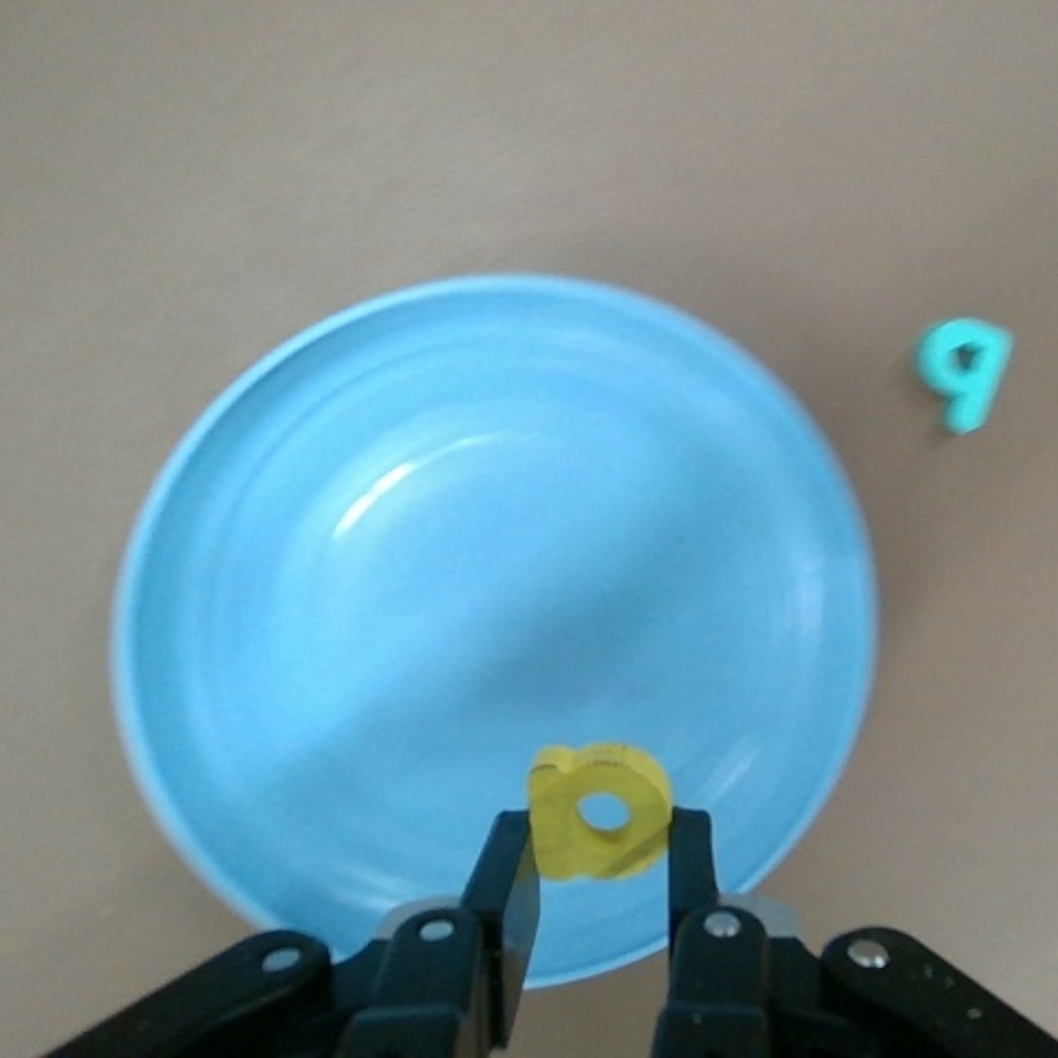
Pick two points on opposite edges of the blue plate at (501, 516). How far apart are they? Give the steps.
Actual size ~ 19.3 cm
Edges: (114, 662), (865, 542)
Size in pixels = sqrt((865 - 114)**2 + (662 - 542)**2) = 761 px
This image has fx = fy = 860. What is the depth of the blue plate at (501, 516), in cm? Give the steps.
Depth = focal length * actual size / size in pixels = 860 * 19.3 / 761 = 21.8 cm
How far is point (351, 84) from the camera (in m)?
0.22
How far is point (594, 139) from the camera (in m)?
0.23
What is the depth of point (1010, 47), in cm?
24.9
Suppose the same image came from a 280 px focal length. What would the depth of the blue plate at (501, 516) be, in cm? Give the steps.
Depth = focal length * actual size / size in pixels = 280 * 19.3 / 761 = 7.1 cm
